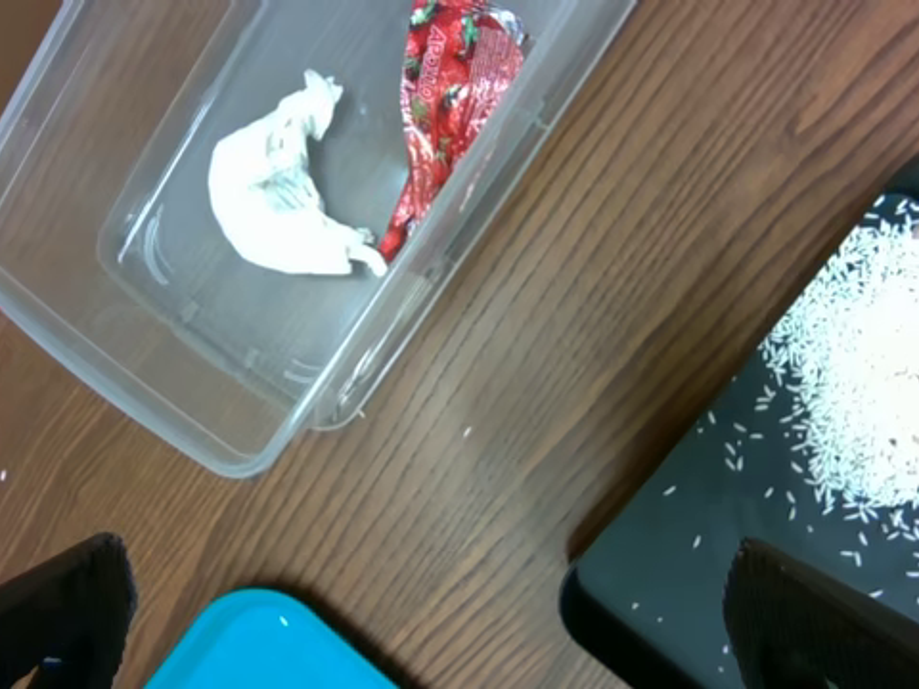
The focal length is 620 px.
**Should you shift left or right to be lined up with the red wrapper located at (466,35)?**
right

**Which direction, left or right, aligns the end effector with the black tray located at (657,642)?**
right

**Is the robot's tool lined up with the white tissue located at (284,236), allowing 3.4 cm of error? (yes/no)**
no

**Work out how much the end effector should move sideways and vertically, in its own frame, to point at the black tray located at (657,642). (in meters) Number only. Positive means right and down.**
[0.119, 0.201]

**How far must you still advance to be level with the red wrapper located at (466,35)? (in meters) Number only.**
0.251

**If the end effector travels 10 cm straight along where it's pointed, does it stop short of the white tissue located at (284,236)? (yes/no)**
yes

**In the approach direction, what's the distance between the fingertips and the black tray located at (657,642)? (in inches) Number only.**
6.1

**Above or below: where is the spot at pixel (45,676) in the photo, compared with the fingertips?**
below

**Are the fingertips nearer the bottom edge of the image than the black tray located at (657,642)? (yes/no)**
no

